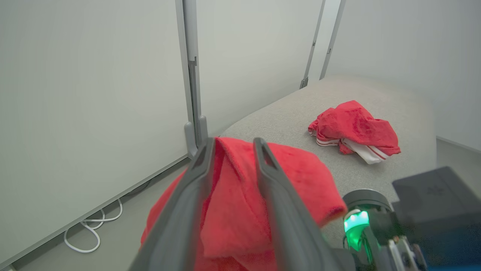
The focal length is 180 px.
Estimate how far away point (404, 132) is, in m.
0.556
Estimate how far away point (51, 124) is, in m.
0.443
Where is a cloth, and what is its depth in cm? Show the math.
Location: (346, 128)
Edge pixels: (349, 153), (365, 109)
Apparent size = sqrt((365 - 349)**2 + (153 - 109)**2) = 47 px
Physical size ~ 11.3 cm
Distance from the camera = focal length * physical size / apparent size = 180 * 11.3 / 47 = 43.3 cm
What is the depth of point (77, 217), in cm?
57.7
